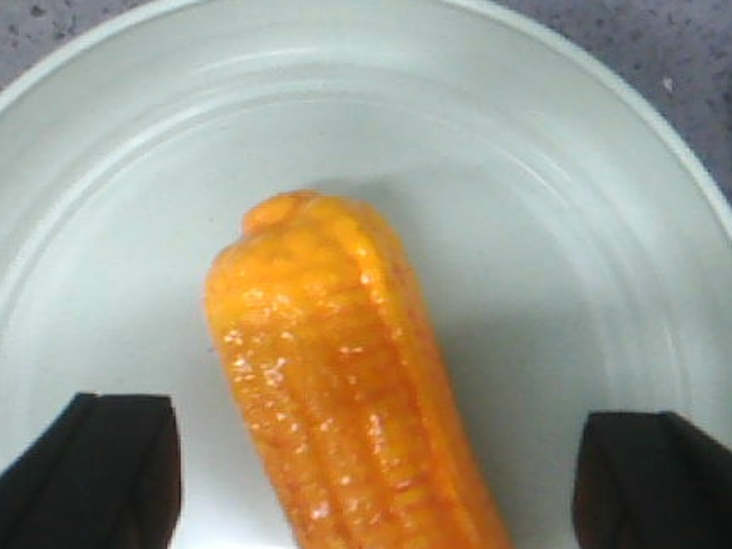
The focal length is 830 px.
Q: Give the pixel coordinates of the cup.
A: I'd need a view that shows the cup, and this one doesn't.
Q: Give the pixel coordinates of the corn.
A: x=372, y=532
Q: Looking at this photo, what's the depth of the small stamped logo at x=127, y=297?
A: I can't find the small stamped logo in this picture.
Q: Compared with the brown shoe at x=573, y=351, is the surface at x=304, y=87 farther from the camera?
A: No brown shoe in view, so I can't say.
